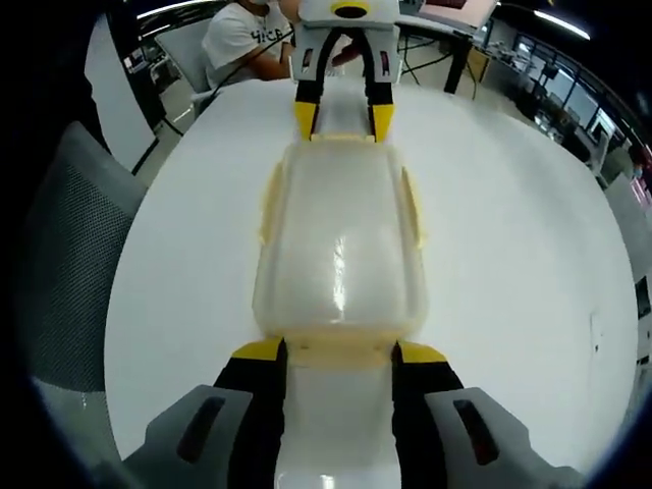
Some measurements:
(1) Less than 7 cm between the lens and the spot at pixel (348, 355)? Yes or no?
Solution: No.
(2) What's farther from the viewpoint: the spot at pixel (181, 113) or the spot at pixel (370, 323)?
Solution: spot at pixel (181, 113)
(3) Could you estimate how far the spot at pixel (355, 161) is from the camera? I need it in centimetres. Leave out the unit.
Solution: 17.9
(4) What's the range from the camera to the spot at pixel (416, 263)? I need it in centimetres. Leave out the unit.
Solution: 14.3
